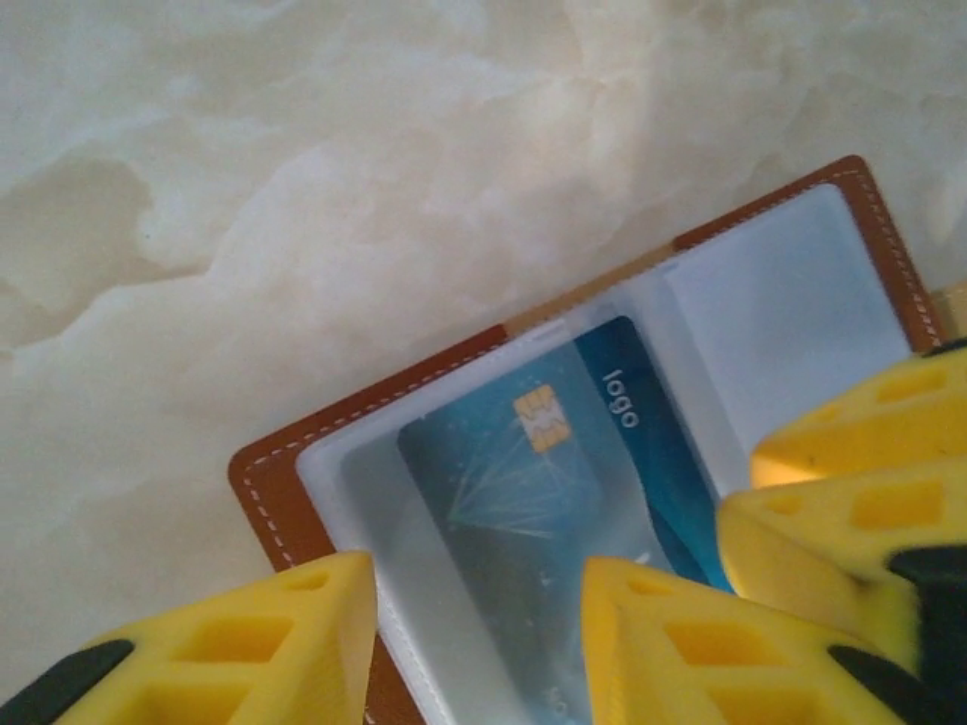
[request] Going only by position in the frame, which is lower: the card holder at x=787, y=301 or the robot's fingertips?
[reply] The robot's fingertips are lower in the frame.
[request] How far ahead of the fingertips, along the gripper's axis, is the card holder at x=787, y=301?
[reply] To be level with the card holder at x=787, y=301, the gripper must still advance 54 millimeters.
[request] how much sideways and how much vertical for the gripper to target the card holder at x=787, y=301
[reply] To aim the arm at the card holder at x=787, y=301, jog it 68 millimeters right and 28 millimeters up.
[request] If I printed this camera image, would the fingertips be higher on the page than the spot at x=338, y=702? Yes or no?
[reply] Yes.
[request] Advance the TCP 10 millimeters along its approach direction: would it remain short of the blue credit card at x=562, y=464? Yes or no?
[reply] yes
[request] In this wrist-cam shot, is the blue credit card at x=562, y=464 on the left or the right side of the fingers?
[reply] With respect to the fingers, the blue credit card at x=562, y=464 is located on the right.
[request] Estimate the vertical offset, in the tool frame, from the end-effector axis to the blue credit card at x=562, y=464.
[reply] In the eye-in-hand camera, the up/down gap between the gripper's aim and the blue credit card at x=562, y=464 is 6 millimeters up.
